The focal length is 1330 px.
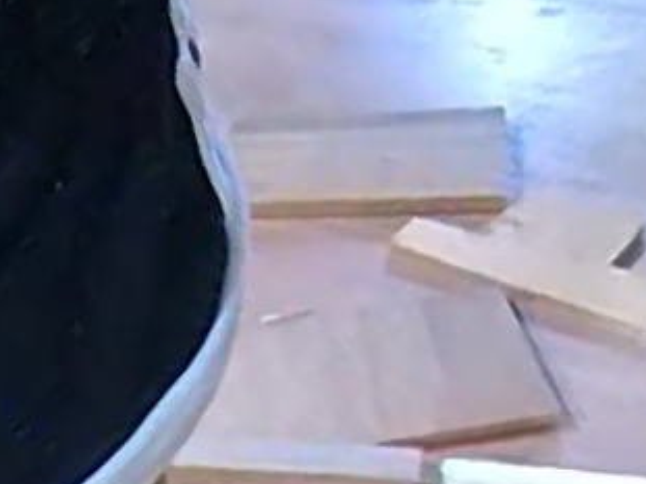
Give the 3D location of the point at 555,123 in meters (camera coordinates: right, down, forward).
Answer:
(0.191, -0.097, 1.101)

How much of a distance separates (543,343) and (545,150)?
0.822 ft

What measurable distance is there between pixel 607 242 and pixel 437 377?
0.18 meters

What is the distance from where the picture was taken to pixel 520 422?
0.79 m

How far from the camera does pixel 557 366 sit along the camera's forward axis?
83.0 cm

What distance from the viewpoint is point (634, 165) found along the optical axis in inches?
40.63

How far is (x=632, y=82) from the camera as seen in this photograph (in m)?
1.13

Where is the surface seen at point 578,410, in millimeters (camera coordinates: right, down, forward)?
(153, 101, 796)

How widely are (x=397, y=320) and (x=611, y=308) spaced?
14.0 cm

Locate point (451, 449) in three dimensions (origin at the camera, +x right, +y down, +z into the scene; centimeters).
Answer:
(7.5, 12.1, 77.1)

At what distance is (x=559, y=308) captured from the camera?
2.849ft

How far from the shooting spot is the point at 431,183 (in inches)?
40.17

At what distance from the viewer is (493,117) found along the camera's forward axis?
1061 mm

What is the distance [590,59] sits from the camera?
1173 millimetres

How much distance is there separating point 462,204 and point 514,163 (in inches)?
2.35

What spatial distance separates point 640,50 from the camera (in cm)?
116.3
